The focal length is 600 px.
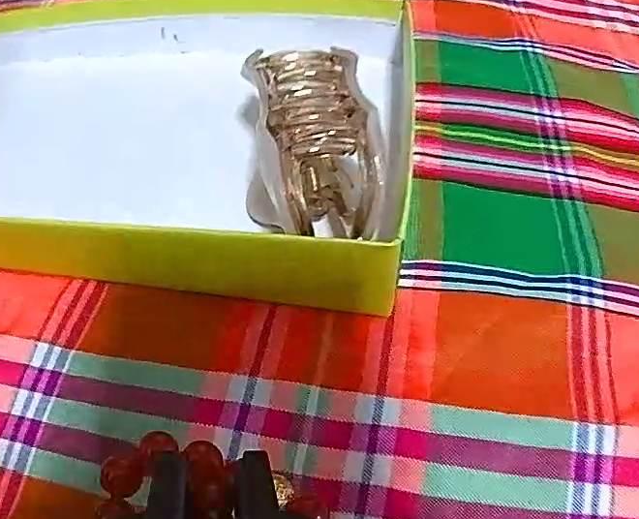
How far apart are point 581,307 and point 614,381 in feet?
0.090

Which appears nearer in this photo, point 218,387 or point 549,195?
point 218,387

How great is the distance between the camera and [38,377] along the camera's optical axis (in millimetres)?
167

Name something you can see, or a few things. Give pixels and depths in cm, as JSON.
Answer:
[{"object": "yellow-green box", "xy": [103, 252], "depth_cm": 17.5}]

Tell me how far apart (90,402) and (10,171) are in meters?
0.124

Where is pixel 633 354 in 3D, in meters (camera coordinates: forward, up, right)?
(0.171, -0.027, 0.102)

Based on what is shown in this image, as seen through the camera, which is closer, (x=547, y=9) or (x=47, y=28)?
(x=47, y=28)

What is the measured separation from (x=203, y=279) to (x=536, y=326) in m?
0.105

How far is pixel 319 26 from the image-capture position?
266mm

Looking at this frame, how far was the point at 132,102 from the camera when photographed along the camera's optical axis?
0.257 metres

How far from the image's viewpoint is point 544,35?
0.977 ft

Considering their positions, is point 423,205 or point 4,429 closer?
point 4,429

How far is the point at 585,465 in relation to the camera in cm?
14.9

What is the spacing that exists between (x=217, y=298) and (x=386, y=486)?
0.079 metres

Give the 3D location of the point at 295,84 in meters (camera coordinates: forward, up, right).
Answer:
(0.181, 0.055, -0.006)

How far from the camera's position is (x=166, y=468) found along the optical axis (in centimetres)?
9.8

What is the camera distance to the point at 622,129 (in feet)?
0.799

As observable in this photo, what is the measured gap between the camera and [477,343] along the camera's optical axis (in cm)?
17.5
